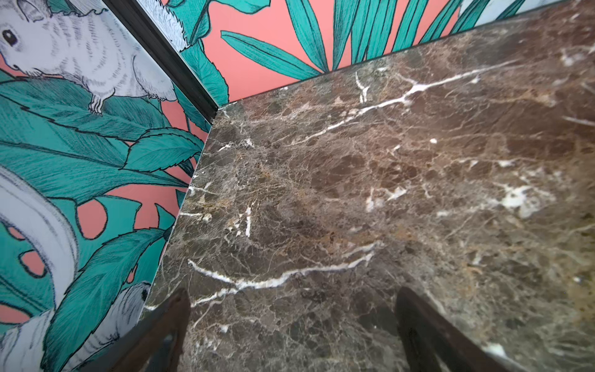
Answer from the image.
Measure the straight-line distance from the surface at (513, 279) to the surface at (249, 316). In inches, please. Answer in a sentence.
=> As the crow flies, the surface at (513, 279) to the surface at (249, 316) is 8.7 inches.
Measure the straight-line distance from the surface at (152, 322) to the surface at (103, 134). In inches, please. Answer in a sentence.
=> As the crow flies, the surface at (152, 322) to the surface at (103, 134) is 13.0 inches.
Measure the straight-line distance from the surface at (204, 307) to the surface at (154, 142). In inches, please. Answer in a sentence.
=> As the crow flies, the surface at (204, 307) to the surface at (154, 142) is 10.9 inches.
